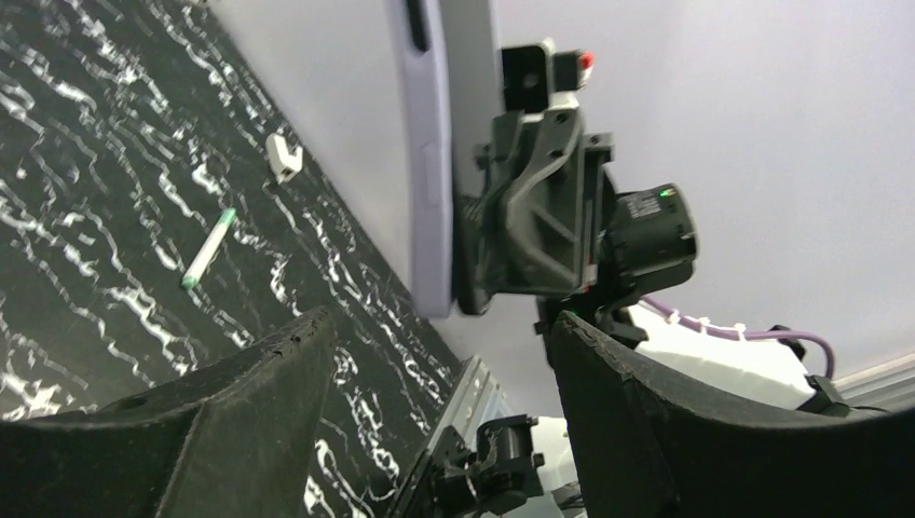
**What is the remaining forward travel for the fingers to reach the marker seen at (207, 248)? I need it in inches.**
Approx. 9.1 inches.

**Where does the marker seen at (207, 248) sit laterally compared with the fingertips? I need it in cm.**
24.4 centimeters to the left.

